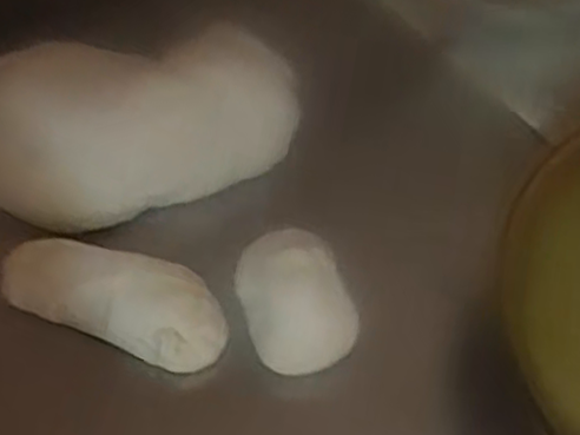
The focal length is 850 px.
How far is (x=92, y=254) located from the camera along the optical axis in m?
0.478

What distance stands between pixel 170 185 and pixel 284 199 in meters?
0.136

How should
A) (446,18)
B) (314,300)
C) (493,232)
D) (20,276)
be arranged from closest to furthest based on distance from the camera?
(314,300) → (20,276) → (493,232) → (446,18)

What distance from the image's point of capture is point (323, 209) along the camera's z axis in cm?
61.7

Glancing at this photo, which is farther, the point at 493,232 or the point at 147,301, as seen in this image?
the point at 493,232

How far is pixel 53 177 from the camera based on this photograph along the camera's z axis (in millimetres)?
508

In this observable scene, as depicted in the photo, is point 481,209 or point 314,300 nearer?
point 314,300

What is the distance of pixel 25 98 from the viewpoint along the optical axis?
505mm

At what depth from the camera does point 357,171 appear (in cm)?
62.0

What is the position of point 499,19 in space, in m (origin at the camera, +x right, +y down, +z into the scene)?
(0.152, -0.143, 0.617)

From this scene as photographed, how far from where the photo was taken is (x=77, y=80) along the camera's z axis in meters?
0.512

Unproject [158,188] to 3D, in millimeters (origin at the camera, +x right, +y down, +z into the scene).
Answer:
(-79, -18, 505)

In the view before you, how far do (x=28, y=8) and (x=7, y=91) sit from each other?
251 millimetres

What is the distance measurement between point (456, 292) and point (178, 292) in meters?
0.185

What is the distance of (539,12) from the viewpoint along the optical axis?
0.608m

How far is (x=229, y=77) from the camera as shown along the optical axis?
52.7 centimetres

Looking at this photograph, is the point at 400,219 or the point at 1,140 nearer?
the point at 1,140

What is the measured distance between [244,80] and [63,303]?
0.174 metres

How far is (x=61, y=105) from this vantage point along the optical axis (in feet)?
1.644

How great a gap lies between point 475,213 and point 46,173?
0.275 metres

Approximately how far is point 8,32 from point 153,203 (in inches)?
11.36

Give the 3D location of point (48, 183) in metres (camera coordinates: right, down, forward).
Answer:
(-0.146, -0.021, 0.511)

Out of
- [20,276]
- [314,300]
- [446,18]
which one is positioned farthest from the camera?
[446,18]
